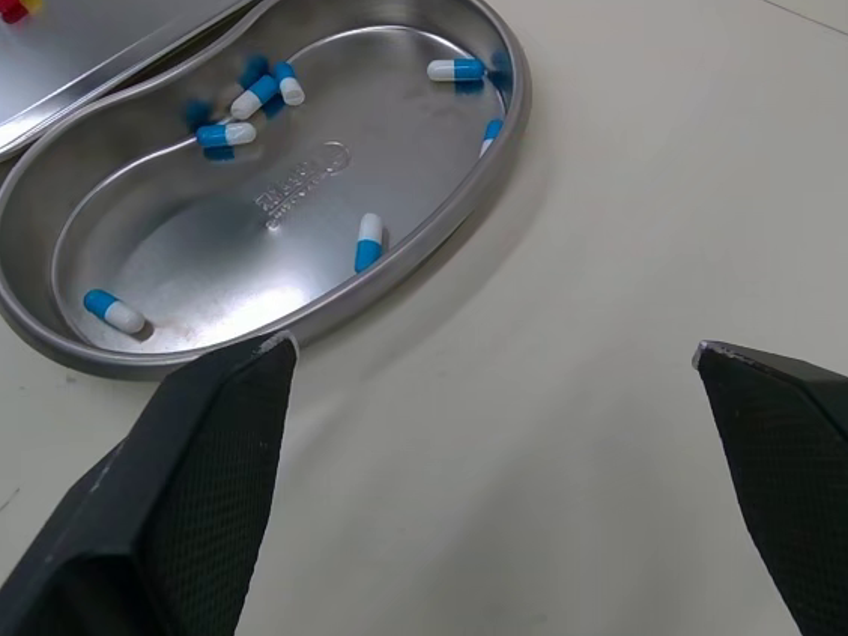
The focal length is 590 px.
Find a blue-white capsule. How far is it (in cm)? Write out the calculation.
Position in the image: (101, 304)
Edges: (87, 295), (142, 330)
Apparent size = √((142 − 87)² + (330 − 295)²) = 65 px
Real size ≈ 2.0 cm
Distance = focal length × real size / apparent size = 590 × 2.0 / 65 = 18.2 cm
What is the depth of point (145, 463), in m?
0.06
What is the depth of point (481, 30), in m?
0.22
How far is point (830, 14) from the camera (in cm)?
24.5
